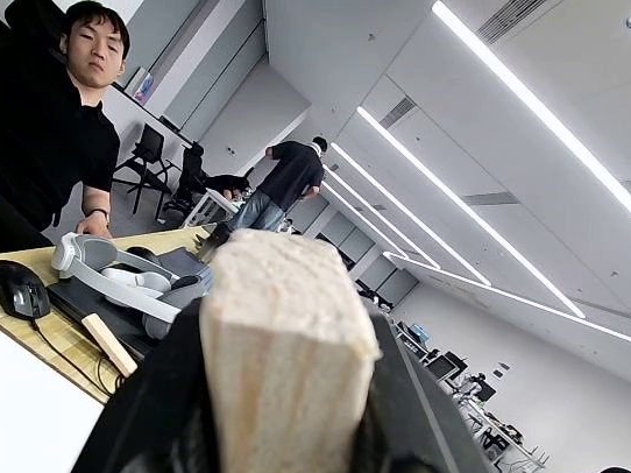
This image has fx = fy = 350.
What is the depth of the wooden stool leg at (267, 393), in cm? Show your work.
Actual size ~ 2.6 cm
Opposite edges: (210, 393), (367, 393)
Size in the image = 367 - 210 = 157 px
Depth = focal length * actual size / size in the image = 350 * 2.6 / 157 = 5.8 cm
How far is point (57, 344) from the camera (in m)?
0.492
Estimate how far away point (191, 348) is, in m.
0.067
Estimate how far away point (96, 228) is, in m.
1.104
